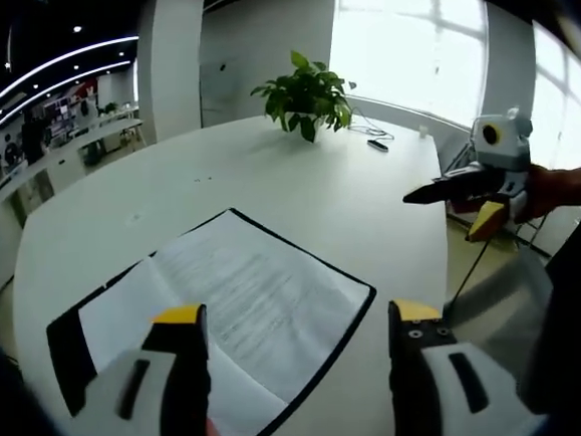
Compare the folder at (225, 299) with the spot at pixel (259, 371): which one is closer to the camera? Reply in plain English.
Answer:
It's the spot at pixel (259, 371).
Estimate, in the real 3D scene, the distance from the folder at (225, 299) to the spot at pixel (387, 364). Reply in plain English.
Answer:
Around 221 mm.
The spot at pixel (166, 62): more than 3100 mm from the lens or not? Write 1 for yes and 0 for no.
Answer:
0
